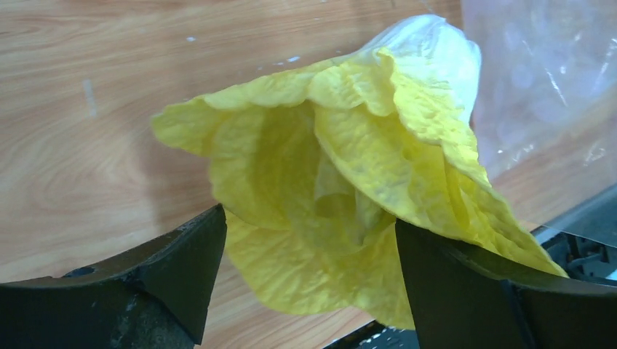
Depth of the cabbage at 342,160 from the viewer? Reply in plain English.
4.2 inches.
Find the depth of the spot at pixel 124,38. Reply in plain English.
I'd say 7.5 inches.
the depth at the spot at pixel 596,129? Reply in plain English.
Close to 14.1 inches.
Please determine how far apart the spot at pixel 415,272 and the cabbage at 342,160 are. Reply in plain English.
It comes to 2.0 inches.
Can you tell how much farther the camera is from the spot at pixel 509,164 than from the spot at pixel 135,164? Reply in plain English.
The spot at pixel 509,164 is farther by 4.5 inches.
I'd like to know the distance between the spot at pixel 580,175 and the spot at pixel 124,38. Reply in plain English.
Roughly 17.8 inches.
